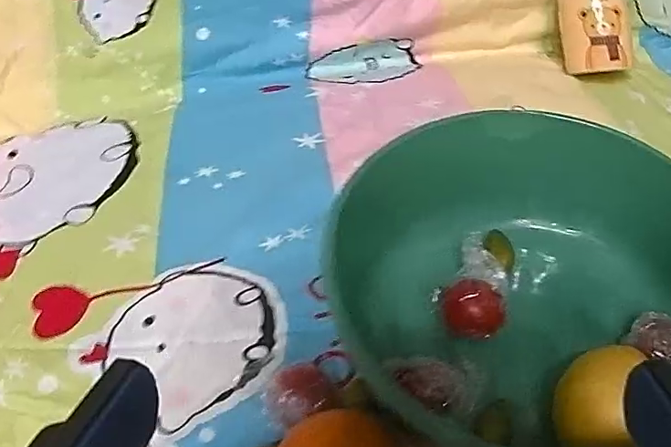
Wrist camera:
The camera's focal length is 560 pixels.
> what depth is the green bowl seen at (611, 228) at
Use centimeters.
32.0
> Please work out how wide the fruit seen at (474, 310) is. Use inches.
1.3
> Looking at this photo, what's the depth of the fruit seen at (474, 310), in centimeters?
27.6
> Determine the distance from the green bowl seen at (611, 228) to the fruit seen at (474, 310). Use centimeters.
10.7
